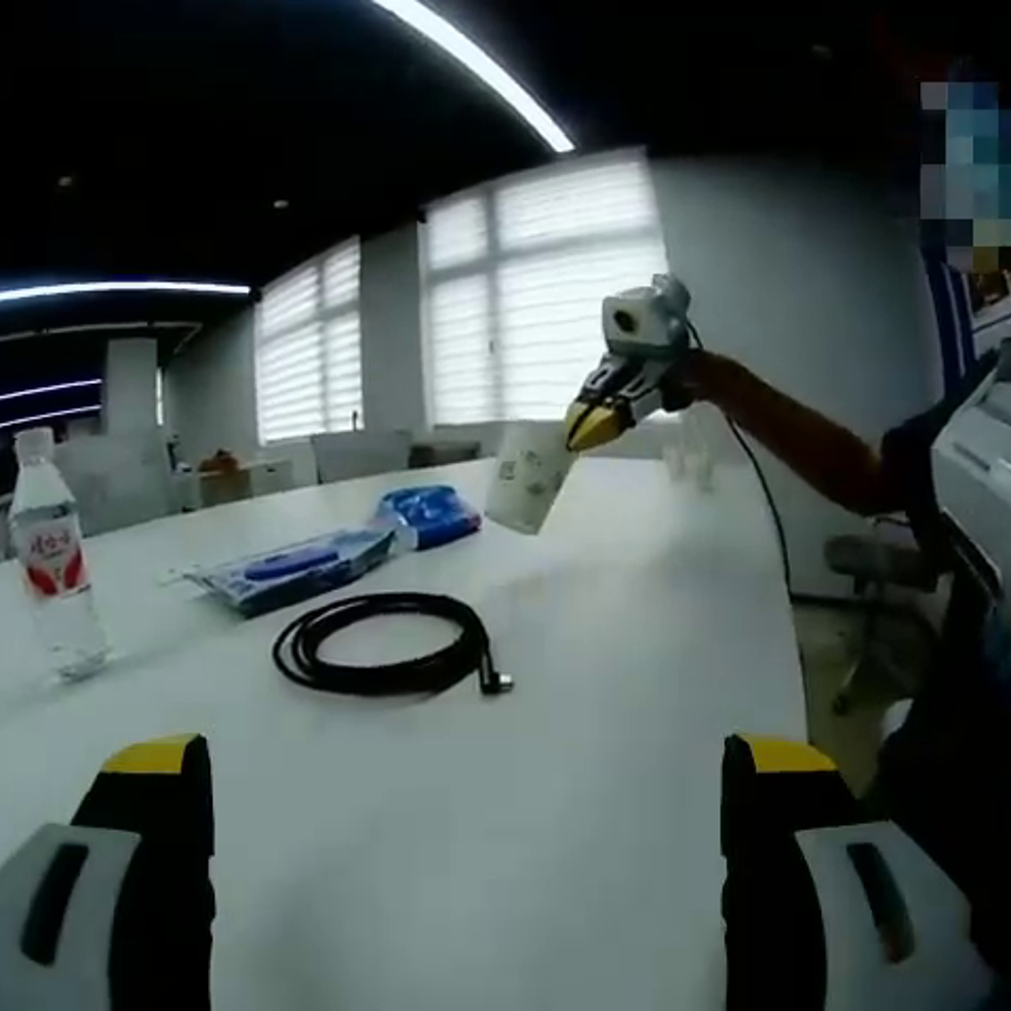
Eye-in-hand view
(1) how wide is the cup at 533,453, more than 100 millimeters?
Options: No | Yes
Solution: No
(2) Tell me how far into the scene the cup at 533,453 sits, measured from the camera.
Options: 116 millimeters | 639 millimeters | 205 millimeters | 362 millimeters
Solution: 362 millimeters
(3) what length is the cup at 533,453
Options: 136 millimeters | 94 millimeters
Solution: 94 millimeters
